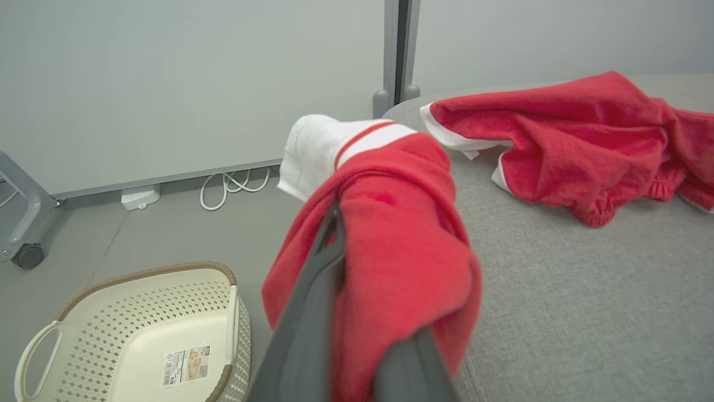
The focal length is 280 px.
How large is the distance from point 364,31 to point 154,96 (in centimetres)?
47.2

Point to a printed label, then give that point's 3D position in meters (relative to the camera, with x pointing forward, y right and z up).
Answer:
(186, 365), at (0.484, -0.302, -0.291)

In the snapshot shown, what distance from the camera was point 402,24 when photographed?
57.1 centimetres

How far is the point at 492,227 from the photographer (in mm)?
231

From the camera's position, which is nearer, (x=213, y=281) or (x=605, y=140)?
(x=605, y=140)

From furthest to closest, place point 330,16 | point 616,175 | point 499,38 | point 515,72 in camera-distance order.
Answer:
point 515,72 → point 499,38 → point 330,16 → point 616,175

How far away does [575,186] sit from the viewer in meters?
0.198

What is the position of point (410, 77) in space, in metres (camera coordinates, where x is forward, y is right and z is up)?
(0.656, 0.126, 0.292)

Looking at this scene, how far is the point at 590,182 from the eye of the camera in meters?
0.189

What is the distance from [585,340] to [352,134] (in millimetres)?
189

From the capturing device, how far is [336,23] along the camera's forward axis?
21.61 inches

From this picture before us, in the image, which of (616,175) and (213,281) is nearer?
(616,175)

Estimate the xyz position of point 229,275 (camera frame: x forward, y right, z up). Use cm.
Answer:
(44.5, -20.4, -11.9)

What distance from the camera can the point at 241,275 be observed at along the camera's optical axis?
2.011 ft

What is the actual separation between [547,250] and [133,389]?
2.137 feet

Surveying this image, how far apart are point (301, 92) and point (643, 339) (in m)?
0.655

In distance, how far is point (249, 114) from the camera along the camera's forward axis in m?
0.654

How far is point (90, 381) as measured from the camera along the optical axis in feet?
1.410
